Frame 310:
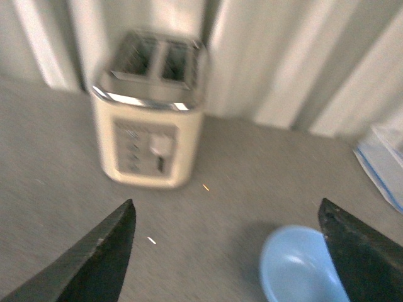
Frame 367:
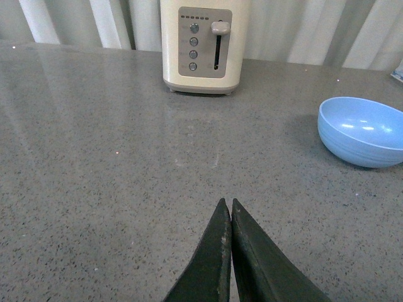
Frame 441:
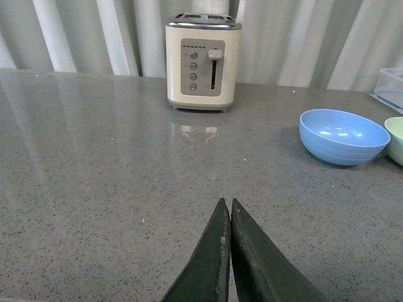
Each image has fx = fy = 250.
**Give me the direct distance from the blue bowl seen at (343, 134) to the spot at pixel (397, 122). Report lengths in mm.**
96 mm

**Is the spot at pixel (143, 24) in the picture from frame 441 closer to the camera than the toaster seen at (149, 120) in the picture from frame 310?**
nope

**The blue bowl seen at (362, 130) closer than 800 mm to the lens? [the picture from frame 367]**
yep

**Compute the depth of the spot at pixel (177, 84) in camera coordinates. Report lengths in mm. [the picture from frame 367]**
474 mm

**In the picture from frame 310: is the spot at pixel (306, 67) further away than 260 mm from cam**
yep

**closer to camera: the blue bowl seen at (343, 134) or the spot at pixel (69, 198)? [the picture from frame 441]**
the spot at pixel (69, 198)

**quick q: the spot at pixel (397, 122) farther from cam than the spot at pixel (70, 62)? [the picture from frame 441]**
nope

